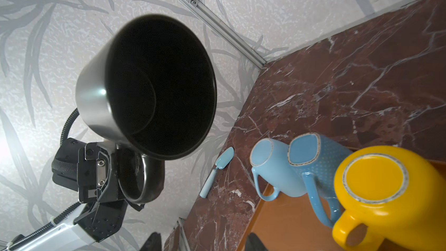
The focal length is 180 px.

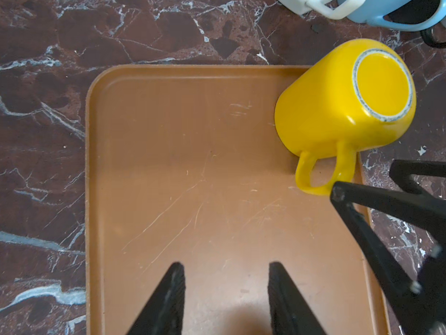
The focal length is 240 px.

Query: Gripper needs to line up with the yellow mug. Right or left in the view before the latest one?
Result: Right.
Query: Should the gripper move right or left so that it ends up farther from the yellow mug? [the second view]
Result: Left.
